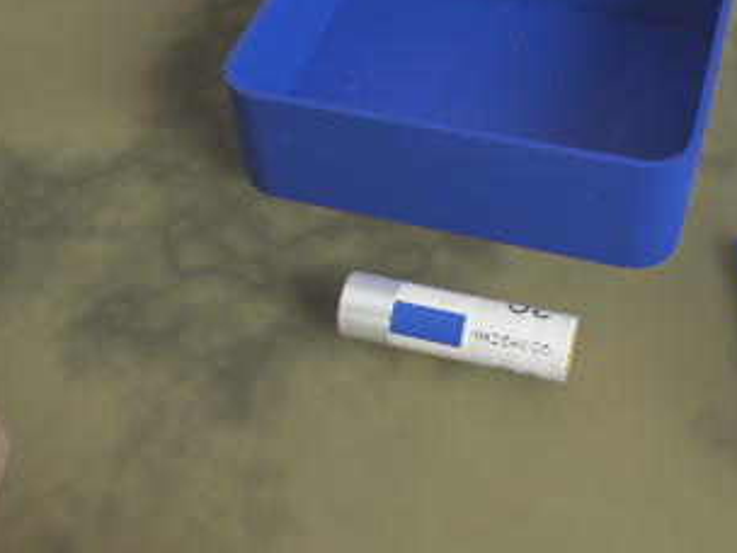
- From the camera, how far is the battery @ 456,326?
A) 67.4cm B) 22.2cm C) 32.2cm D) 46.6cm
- B
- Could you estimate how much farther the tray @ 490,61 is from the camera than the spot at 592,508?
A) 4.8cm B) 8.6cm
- B
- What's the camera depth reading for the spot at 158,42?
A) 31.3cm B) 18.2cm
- A
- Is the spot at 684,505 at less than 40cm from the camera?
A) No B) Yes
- B
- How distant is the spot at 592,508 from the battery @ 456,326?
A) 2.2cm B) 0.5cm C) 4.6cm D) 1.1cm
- C
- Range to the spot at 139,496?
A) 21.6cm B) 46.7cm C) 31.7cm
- A
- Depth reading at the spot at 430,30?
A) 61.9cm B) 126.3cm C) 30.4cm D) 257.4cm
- C
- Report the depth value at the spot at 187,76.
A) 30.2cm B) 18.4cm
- A
